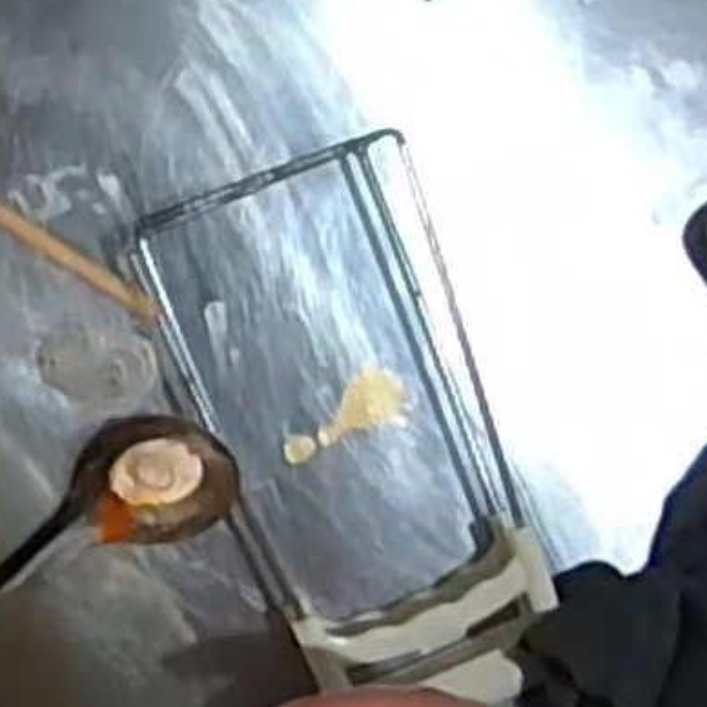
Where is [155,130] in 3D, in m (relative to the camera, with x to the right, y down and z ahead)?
(-0.064, -0.073, 0.444)

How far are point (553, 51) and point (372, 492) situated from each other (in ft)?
0.518

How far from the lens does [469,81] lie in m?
0.459

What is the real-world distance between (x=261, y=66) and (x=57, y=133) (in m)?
0.070

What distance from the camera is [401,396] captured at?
0.456 metres

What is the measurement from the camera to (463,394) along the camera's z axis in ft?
1.500

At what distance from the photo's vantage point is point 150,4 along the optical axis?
1.453ft

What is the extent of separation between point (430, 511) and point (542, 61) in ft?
0.505

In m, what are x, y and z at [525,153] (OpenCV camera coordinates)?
(0.057, -0.067, 0.466)

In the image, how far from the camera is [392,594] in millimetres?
456

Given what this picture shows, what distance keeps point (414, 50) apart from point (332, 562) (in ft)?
0.560

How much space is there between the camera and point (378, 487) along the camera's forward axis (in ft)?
1.497

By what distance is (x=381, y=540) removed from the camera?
45.6cm

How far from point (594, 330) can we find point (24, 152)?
201mm

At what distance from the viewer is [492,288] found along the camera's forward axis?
0.464 meters

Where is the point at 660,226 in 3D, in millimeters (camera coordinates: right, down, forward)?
(104, -43, 477)

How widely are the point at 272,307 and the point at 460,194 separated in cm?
7.4

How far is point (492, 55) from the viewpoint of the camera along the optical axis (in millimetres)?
460
